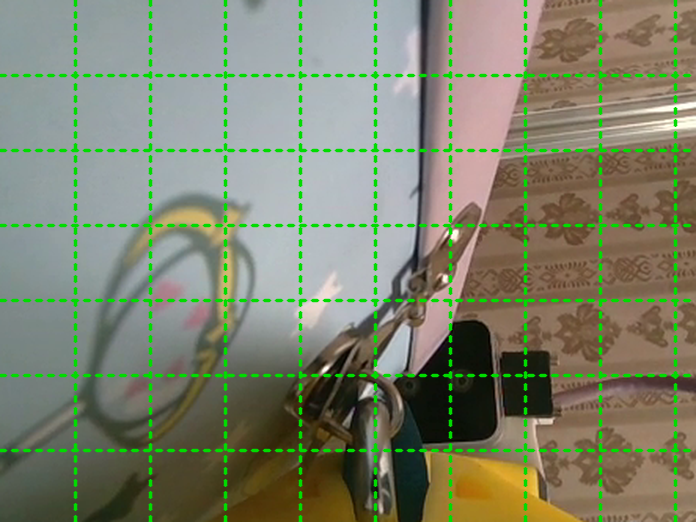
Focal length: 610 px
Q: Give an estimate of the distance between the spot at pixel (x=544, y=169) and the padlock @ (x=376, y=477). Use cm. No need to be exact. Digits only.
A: 75
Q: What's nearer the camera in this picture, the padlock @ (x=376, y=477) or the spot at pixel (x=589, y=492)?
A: padlock @ (x=376, y=477)
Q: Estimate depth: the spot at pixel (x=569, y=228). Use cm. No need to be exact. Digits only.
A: 73
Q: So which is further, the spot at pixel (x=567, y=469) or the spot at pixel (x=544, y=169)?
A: spot at pixel (x=544, y=169)
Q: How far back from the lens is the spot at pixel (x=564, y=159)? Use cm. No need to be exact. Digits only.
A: 76
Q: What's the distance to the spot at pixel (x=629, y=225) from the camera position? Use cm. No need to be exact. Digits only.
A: 72
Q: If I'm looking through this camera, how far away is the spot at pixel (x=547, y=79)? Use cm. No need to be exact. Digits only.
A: 69
